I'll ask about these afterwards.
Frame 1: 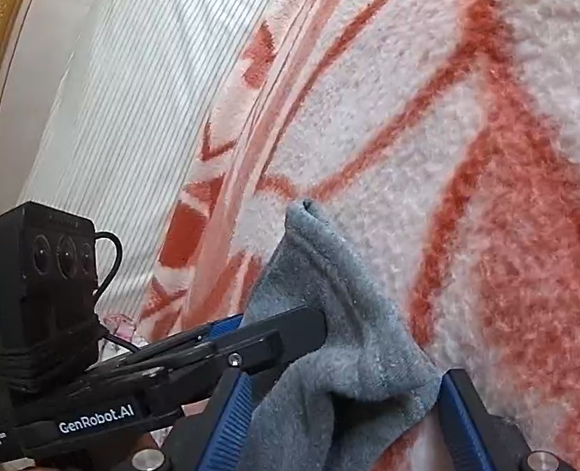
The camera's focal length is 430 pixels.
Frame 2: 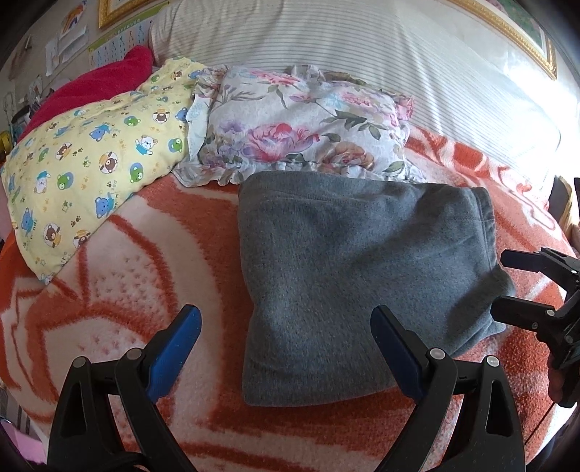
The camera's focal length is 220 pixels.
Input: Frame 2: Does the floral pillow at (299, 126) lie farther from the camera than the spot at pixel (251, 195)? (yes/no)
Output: Yes
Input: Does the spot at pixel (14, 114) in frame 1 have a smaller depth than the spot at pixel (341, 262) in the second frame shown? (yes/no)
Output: No
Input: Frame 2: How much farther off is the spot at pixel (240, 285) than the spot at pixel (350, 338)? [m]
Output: 0.079
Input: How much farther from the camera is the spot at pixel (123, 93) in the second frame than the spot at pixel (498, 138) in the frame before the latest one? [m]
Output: 0.199
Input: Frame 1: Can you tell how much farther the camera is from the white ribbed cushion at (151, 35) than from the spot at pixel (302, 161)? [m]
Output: 0.338
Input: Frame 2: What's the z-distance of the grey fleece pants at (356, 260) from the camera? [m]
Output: 0.198
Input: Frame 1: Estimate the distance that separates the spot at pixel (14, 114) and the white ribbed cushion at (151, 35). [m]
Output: 0.477
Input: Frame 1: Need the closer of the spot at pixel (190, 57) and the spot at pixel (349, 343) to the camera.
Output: spot at pixel (349, 343)
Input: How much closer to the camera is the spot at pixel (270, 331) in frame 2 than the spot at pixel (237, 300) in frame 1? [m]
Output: 0.234
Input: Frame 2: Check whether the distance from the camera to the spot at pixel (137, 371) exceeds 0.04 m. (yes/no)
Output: Yes
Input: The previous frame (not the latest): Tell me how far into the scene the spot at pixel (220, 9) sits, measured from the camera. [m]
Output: 0.644
